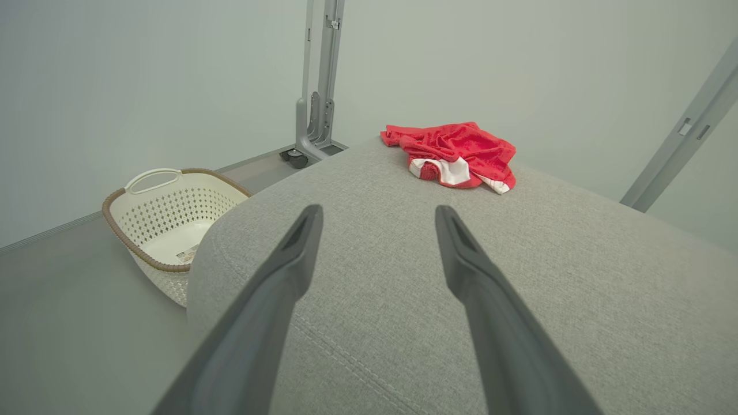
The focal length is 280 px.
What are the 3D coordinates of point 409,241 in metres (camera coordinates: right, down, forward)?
(0.040, 0.049, 0.289)

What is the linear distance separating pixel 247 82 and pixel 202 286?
2.120 ft

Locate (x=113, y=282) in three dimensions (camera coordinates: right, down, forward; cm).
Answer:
(-51.0, 17.6, 52.6)

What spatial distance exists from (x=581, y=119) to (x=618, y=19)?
224mm

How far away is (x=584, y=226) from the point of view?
14.04 inches

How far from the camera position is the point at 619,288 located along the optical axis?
273mm

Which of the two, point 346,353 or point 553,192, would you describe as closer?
point 346,353

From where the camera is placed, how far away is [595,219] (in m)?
0.379

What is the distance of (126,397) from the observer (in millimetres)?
386

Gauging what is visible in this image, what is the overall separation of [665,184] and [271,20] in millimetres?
1091

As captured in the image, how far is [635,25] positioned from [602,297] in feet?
2.192

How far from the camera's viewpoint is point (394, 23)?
816mm

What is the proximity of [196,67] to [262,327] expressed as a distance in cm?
75.4

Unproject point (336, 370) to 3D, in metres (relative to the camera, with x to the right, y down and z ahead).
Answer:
(-0.026, 0.130, 0.203)

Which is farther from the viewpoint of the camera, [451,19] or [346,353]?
[451,19]

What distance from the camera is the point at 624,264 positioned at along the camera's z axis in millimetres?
304

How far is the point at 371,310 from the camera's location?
0.230 m

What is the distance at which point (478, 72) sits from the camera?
768 mm

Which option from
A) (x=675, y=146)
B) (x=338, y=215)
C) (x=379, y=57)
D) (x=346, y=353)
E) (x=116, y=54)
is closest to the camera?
(x=346, y=353)

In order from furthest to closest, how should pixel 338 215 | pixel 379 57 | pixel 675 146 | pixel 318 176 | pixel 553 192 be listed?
pixel 379 57 > pixel 675 146 > pixel 553 192 > pixel 318 176 > pixel 338 215

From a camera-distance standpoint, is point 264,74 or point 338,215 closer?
point 338,215

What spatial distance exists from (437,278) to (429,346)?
0.062m

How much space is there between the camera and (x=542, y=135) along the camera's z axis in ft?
2.475
